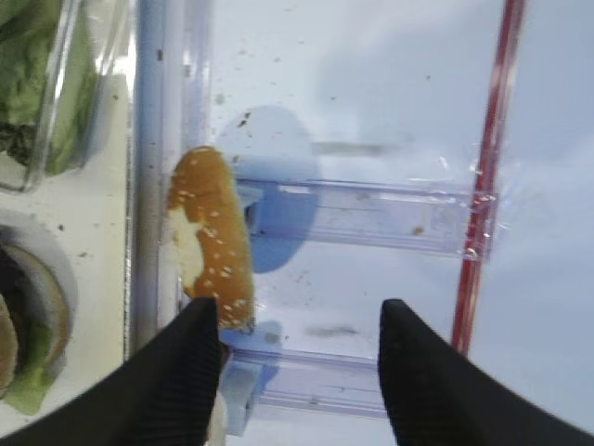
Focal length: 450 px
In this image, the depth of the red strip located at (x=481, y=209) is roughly 252mm.
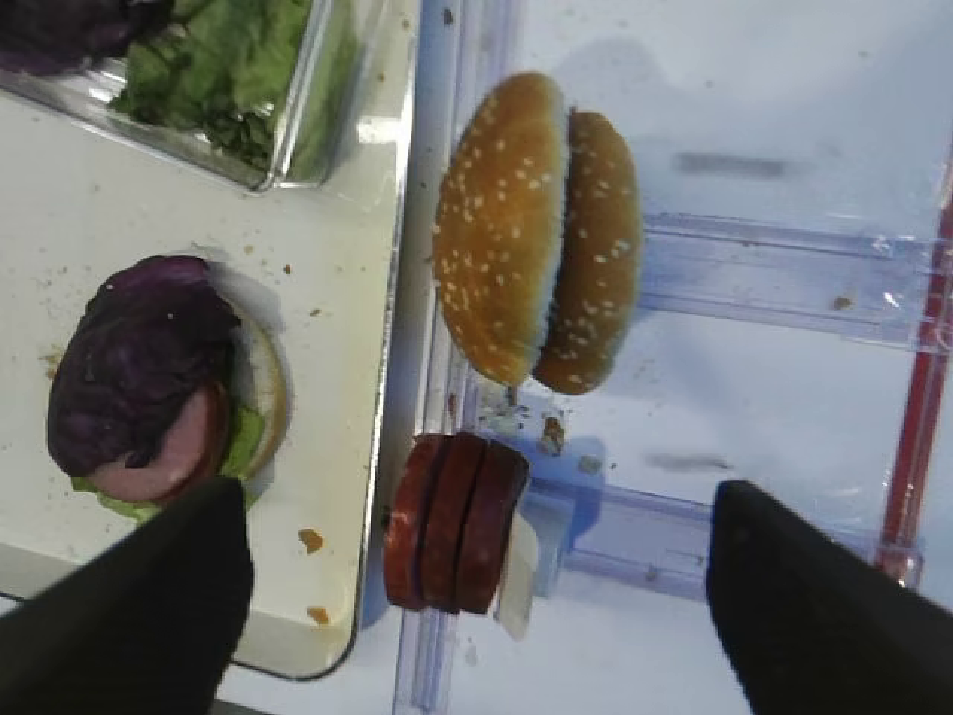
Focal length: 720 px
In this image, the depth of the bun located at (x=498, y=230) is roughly 192mm.
